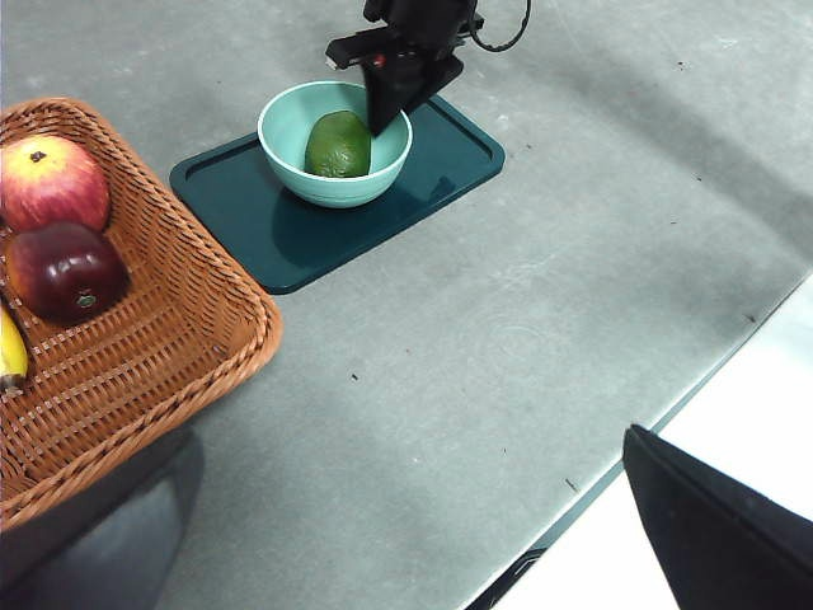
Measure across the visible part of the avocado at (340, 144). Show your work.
Physical size ≈ 5.1 cm
Endpoints: (308, 144), (370, 144)
Size in pixels = 370 - 308 = 62 px
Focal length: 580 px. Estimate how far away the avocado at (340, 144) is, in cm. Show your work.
Distance = focal length * physical size / size in pixels = 580 * 5.1 / 62 = 47.7 cm
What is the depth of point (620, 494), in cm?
37.2
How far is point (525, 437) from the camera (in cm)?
38.5
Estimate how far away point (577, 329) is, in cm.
44.0
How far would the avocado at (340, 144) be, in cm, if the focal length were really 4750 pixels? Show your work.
Distance = focal length * physical size / size in pixels = 4750 * 5.1 / 62 = 390.7 cm
